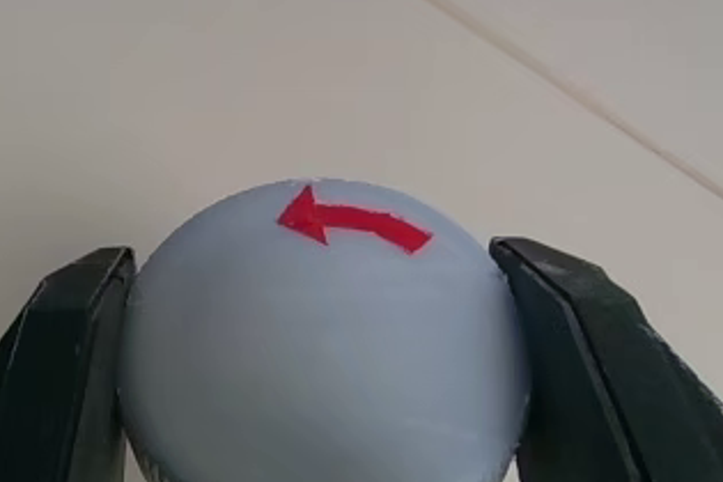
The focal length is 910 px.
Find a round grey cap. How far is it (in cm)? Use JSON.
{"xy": [324, 359], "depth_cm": 10.1}
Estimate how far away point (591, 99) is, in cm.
49.9
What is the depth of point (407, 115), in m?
0.484
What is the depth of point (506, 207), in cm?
44.1
